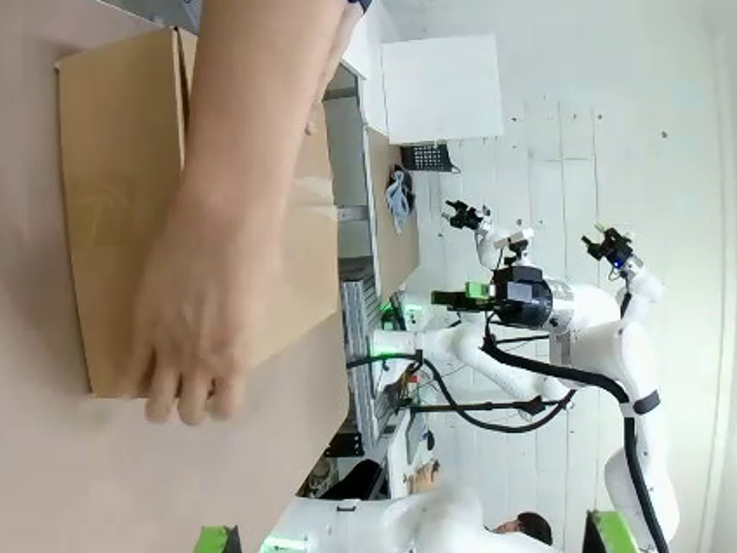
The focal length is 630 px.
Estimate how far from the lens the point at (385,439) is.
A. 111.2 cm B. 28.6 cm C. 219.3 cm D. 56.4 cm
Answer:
C
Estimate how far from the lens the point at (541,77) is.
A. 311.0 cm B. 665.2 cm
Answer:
A
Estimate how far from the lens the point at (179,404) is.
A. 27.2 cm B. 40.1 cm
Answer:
B
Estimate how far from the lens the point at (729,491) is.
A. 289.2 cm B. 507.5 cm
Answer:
A
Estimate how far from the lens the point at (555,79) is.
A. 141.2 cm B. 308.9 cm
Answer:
B
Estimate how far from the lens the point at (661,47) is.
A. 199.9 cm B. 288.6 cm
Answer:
B
